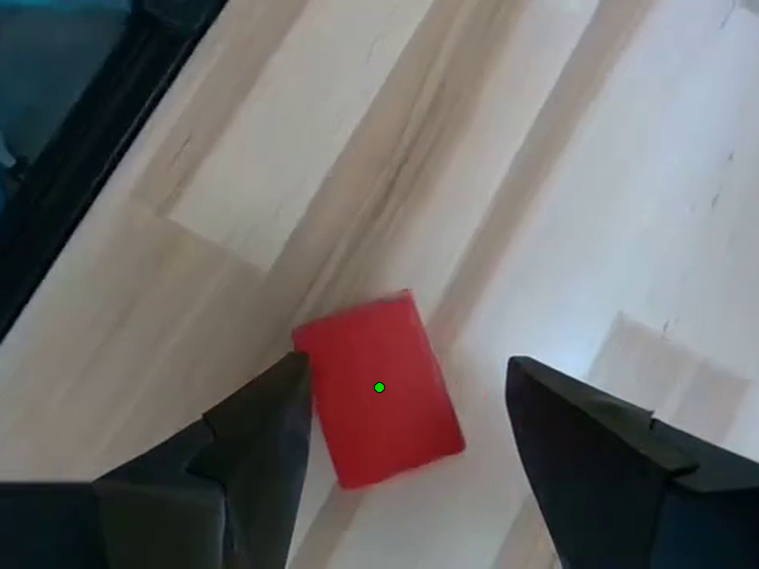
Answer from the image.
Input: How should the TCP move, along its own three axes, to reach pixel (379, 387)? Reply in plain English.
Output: Should be 0.3 inches to the left, 0.3 inches down and 0.2 inches forward.
